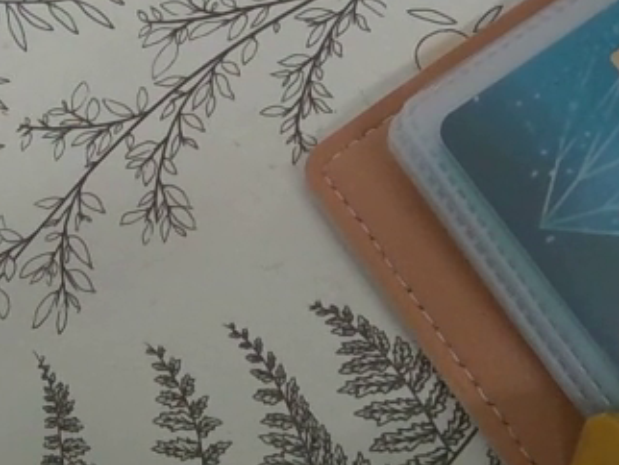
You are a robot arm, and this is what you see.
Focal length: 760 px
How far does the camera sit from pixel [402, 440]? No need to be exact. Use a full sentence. The camera is separated from pixel [402, 440] by 109mm.
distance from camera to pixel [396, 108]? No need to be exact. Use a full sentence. The camera is separated from pixel [396, 108] by 116mm.
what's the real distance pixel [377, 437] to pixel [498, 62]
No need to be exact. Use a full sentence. Taking depth into account, pixel [377, 437] and pixel [498, 62] are 54mm apart.
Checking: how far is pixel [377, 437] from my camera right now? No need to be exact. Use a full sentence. The distance between the lens and pixel [377, 437] is 109mm.
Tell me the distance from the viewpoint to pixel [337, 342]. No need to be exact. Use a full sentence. From where the picture was taken, pixel [337, 342] is about 112mm away.
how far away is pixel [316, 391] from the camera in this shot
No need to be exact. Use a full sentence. The image puts pixel [316, 391] at a depth of 111mm.
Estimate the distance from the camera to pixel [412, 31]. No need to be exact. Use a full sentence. The camera depth at pixel [412, 31] is 119mm.
